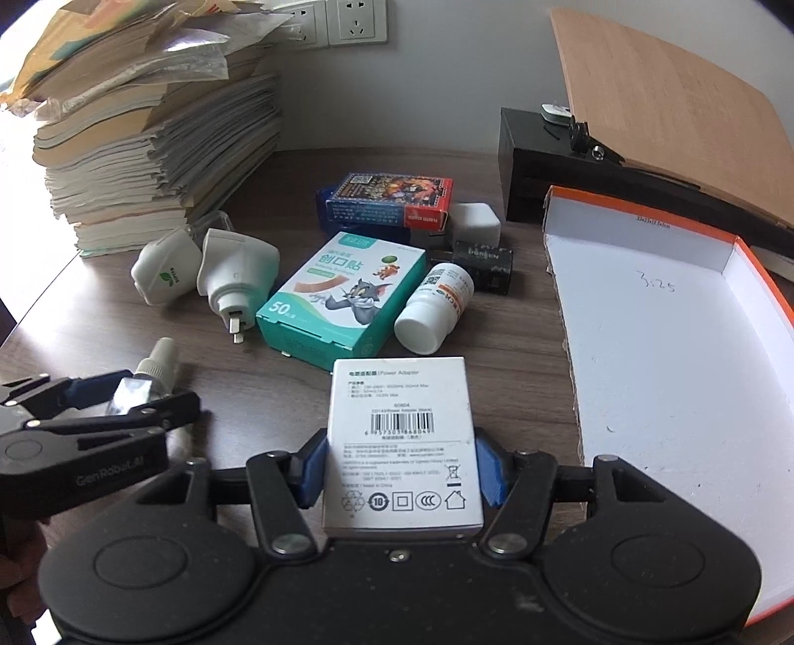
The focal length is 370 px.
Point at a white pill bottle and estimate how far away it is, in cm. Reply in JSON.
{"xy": [434, 307], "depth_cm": 20.8}
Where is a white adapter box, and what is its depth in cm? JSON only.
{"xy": [401, 464], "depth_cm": 12.1}
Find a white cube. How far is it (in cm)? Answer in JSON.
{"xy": [472, 223], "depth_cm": 27.7}
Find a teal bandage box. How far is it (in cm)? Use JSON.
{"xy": [340, 307], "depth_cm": 20.8}
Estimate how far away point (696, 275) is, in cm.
27.3
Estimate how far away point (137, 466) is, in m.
0.11
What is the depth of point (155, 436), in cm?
12.4
